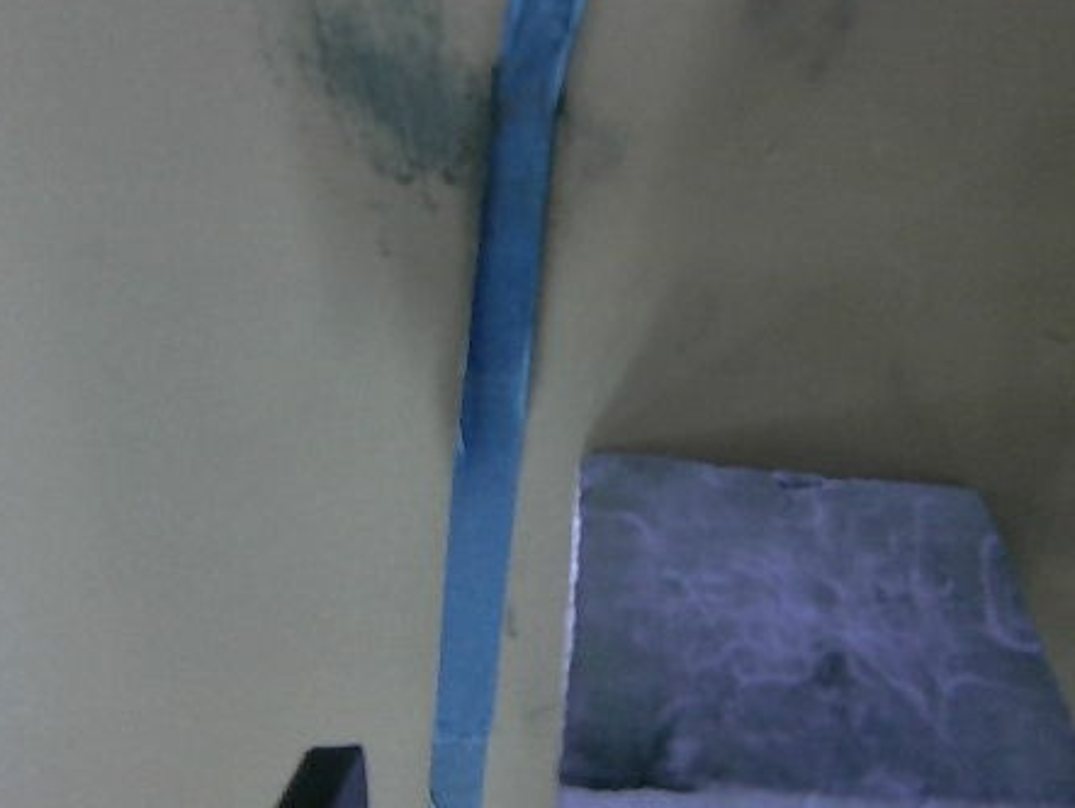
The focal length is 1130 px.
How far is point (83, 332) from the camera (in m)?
0.162
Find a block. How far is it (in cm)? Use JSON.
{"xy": [820, 743], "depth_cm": 12.7}
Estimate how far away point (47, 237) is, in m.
0.155
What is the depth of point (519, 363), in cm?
16.4
